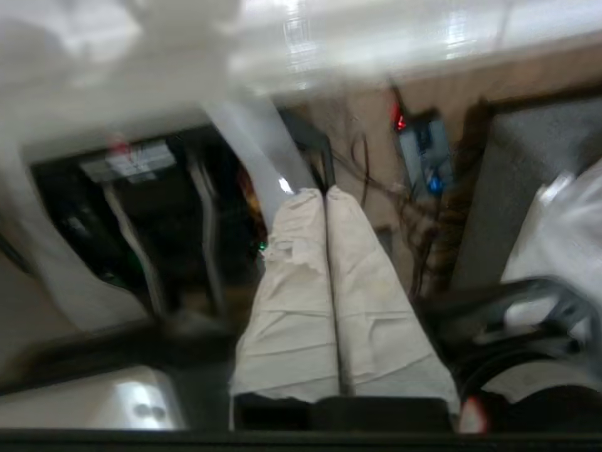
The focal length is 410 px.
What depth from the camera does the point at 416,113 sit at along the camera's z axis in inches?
33.18

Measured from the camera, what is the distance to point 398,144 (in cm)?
84.8

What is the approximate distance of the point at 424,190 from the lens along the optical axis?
90.8 centimetres

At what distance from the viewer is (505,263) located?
0.837 m
